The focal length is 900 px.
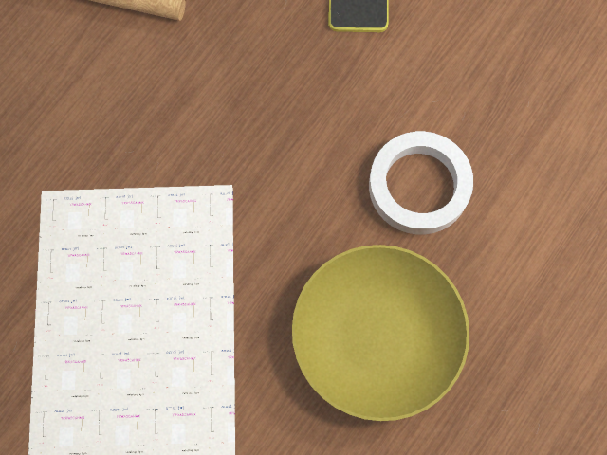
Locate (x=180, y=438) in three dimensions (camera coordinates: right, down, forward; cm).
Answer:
(-12.5, 21.4, 91.3)

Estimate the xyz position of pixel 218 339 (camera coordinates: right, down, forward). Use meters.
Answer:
(-0.089, 0.117, 0.940)

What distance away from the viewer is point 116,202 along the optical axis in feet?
3.216

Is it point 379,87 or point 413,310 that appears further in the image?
point 379,87

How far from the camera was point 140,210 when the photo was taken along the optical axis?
97.8 centimetres

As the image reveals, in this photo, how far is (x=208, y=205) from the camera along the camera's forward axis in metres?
0.979

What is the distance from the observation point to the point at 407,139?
3.191 ft

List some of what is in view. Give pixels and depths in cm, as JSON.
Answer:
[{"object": "bowl", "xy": [380, 333], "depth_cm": 93.7}]

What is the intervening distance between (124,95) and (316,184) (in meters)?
0.241

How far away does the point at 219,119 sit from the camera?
1006mm

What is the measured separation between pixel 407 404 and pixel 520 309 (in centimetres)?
16.1

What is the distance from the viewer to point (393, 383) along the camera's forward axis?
0.921m

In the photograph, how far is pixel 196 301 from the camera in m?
0.950

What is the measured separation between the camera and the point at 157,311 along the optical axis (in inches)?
37.32

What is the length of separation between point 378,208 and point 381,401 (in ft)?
0.666

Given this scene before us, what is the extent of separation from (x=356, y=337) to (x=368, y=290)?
52 mm
